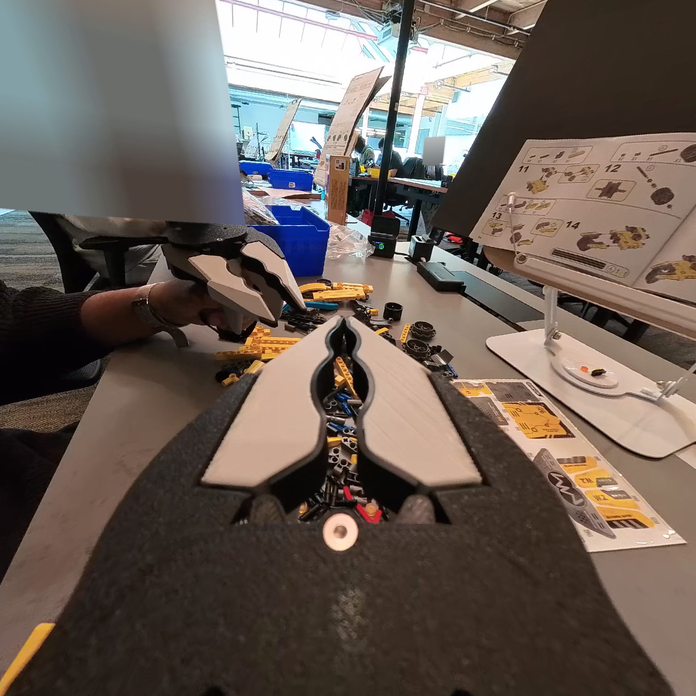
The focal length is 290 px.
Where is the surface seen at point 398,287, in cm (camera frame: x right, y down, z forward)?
(10.6, -12.5, 60.6)

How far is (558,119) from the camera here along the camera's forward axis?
1.094ft

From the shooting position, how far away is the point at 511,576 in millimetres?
47

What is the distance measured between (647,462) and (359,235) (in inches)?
24.83

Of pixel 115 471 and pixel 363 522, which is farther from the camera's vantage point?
pixel 115 471

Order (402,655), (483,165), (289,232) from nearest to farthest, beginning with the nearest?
1. (402,655)
2. (483,165)
3. (289,232)

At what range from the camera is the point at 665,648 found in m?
0.169

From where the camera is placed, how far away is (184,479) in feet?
0.212

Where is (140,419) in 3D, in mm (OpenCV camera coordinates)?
(-193, 66, 271)

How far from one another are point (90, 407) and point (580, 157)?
557mm

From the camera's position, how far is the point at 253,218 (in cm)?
54.1

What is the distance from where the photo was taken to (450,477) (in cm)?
6.6

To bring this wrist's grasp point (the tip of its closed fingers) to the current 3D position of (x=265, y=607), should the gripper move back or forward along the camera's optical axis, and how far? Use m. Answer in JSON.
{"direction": "back", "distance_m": 0.109}

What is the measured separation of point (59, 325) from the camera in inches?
13.48

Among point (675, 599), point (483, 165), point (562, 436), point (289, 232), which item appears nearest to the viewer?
point (675, 599)

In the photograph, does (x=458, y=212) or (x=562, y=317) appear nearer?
(x=458, y=212)

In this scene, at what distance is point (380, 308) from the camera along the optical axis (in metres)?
0.514

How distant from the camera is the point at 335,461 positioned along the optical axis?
0.250 meters

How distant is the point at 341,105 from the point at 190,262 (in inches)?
59.22

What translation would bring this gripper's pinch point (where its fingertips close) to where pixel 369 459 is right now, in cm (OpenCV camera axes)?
(0.5, 4.1, -8.3)

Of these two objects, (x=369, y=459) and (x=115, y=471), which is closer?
(x=369, y=459)

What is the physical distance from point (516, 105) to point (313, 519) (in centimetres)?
52.3

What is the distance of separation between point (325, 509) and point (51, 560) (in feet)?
0.550

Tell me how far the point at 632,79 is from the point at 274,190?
1945 millimetres

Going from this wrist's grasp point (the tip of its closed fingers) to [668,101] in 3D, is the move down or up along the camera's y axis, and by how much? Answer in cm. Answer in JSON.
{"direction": "up", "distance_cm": 20.9}

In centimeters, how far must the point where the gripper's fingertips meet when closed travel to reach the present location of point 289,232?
44.5

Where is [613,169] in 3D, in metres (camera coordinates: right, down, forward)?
(0.260, -0.175, 0.286)
